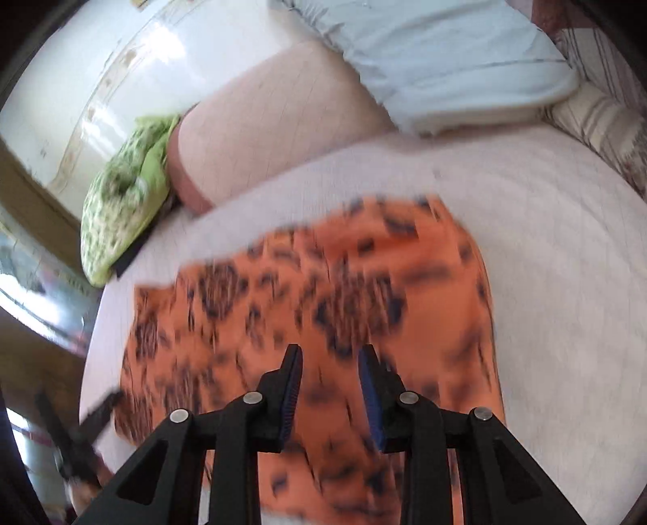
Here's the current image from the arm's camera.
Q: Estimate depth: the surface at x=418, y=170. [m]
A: 0.250 m or so.
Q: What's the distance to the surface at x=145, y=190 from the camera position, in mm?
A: Depth: 386 mm.
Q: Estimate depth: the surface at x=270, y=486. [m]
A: The camera is 0.141 m from the surface at x=270, y=486.
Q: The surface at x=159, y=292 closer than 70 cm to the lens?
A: Yes.
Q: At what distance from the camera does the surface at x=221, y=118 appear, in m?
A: The surface at x=221, y=118 sits about 0.349 m away.
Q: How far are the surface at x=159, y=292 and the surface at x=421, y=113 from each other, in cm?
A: Straight line: 44.3 cm.
